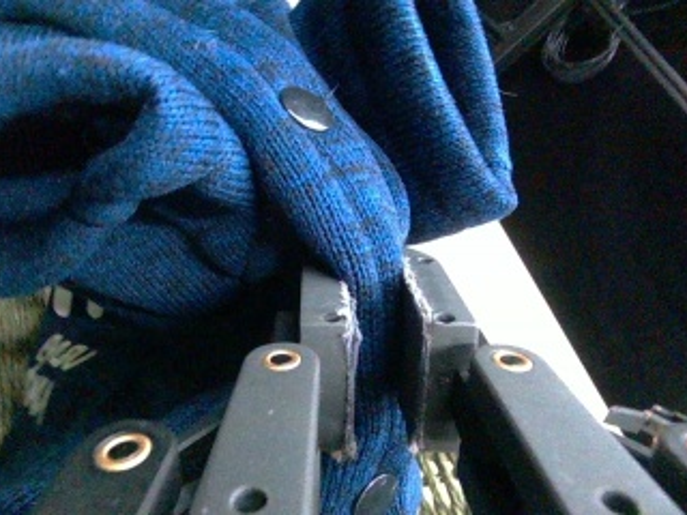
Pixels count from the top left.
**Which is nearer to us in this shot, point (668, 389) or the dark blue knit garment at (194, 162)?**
the dark blue knit garment at (194, 162)

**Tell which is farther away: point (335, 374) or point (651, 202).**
point (651, 202)

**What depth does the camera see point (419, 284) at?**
about 9.2 centimeters

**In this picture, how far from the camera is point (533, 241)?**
about 153.9 centimeters

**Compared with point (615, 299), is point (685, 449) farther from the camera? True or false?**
false

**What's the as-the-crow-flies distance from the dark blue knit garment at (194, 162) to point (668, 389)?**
about 156.8 centimeters

